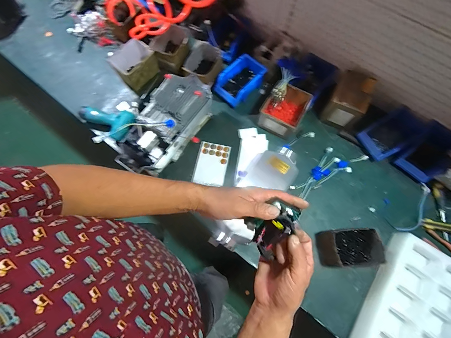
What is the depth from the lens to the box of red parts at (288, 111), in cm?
79.6
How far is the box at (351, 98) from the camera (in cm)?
78.1
